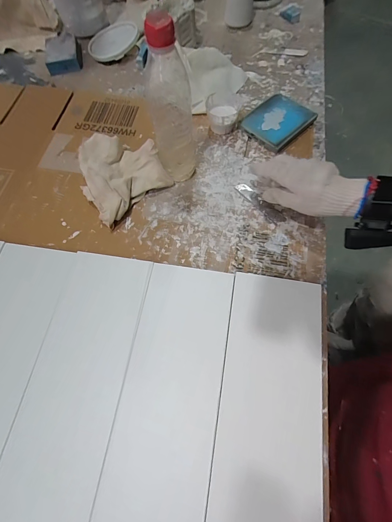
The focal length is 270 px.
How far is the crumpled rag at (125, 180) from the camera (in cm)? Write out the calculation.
Opposite edges: (82, 193), (153, 142)
Real size ≈ 15.2 cm
Size in pixels = √((153 - 82)² + (193 - 142)²) = 87 px
Distance from the camera = focal length × real size / size in pixels = 270 × 15.2 / 87 = 47.2 cm
